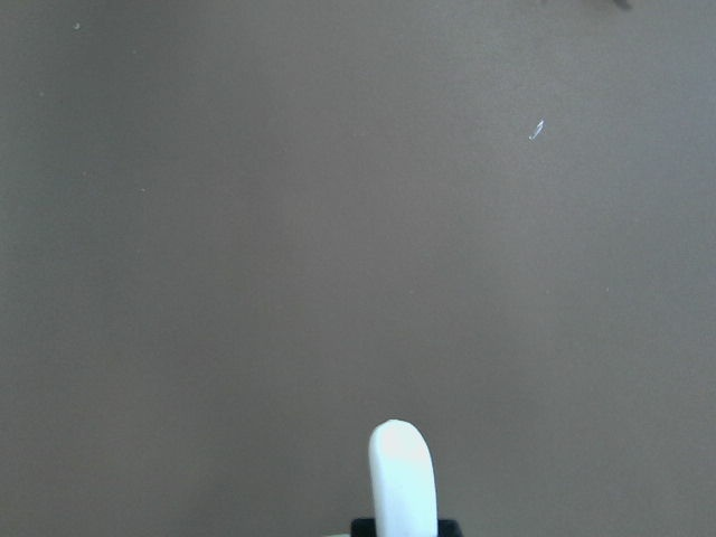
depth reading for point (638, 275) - 228 millimetres
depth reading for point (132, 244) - 269 millimetres
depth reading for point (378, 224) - 251 millimetres
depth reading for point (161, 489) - 242 millimetres
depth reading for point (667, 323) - 222 millimetres
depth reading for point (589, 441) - 219 millimetres
